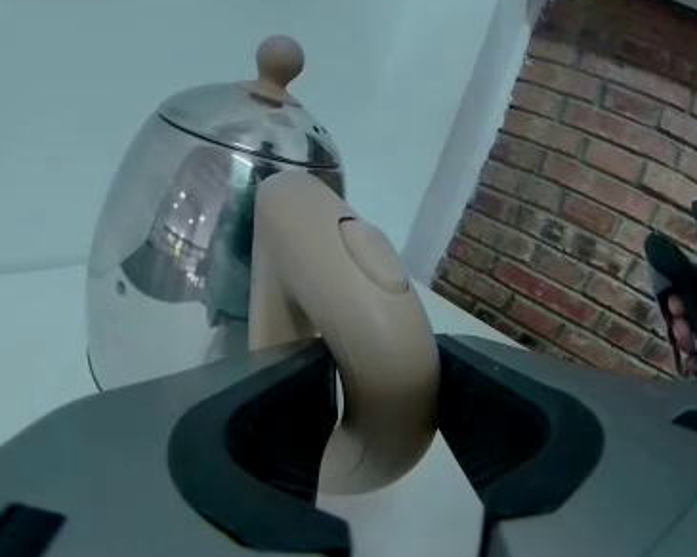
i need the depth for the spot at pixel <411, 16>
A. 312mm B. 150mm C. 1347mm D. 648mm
A
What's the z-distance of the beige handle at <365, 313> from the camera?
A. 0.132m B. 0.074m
B
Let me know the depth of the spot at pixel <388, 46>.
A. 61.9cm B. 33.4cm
B
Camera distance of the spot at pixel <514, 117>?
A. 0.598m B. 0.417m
B
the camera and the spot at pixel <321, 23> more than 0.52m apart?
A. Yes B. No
B
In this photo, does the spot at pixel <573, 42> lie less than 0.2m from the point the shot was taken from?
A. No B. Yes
A
